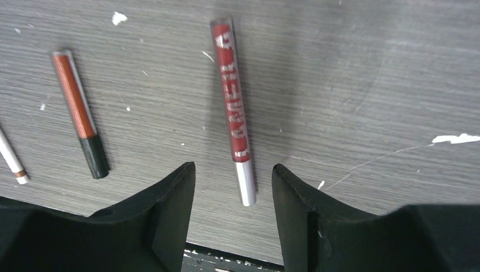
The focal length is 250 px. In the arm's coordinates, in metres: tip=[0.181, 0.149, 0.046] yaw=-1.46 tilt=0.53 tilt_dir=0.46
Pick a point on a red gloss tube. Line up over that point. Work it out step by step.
Red gloss tube: at (221, 25)
Going straight down, the gripper lands at: (239, 151)
Gap right in the picture ≈ -0.012 m
Gap up in the picture ≈ 0.081 m
Picture right, in the arm's axes = (cos(yaw), sin(yaw)) = (cos(-1.46), sin(-1.46)) = (0.111, -0.994)
Picture up, in the arm's axes = (-sin(yaw), cos(yaw)) = (0.994, 0.111)
Move = gap right × picture right + gap up × picture up = -0.012 × (0.111, -0.994) + 0.081 × (0.994, 0.111) = (0.079, 0.021) m
Target = tip + move = (0.181, 0.149) + (0.079, 0.021) = (0.260, 0.170) m
Distance to move = √(0.079² + 0.021²) = 0.082 m
Lined up already (within 0.02 m)? 0.082 ≥ 0.02, so no
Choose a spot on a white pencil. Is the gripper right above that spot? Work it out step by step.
White pencil: at (20, 181)
Going straight down, the gripper lands at: (239, 151)
Gap right in the picture ≈ -0.214 m
Gap up in the picture ≈ -0.053 m
Picture right, in the arm's axes = (cos(yaw), sin(yaw)) = (cos(-1.46), sin(-1.46)) = (0.111, -0.994)
Picture up, in the arm's axes = (-sin(yaw), cos(yaw)) = (0.994, 0.111)
Move = gap right × picture right + gap up × picture up = -0.214 × (0.111, -0.994) + (-0.053) × (0.994, 0.111) = (-0.076, 0.207) m
Target = tip + move = (0.181, 0.149) + (-0.076, 0.207) = (0.105, 0.356) m
Distance to move = √((-0.076)² + 0.207²) = 0.221 m
Lined up (within 0.02 m)? 0.221 ≥ 0.02, so no
